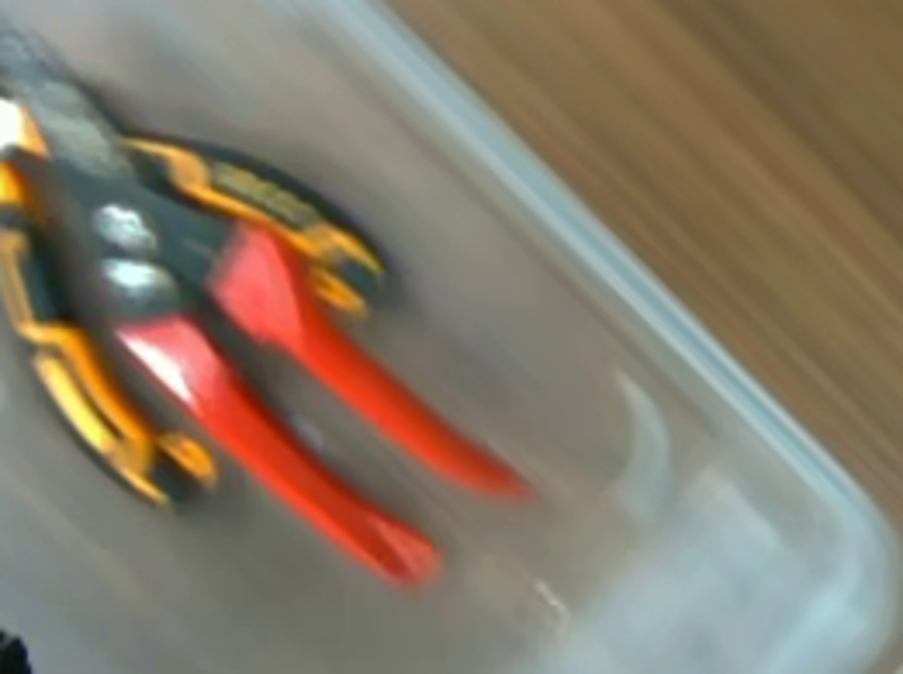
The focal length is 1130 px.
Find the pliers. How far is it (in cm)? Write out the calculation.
Location: (195, 247)
Edge pixels: (41, 378), (257, 163)
Span in pixels = √((257 - 41)² + (378 - 163)²) = 305 px
Physical span ≈ 7.5 cm
Distance from the camera = focal length × physical span / span in pixels = 1130 × 7.5 / 305 = 27.8 cm
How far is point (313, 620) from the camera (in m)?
0.312
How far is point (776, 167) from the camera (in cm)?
31.4
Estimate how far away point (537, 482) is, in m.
0.314
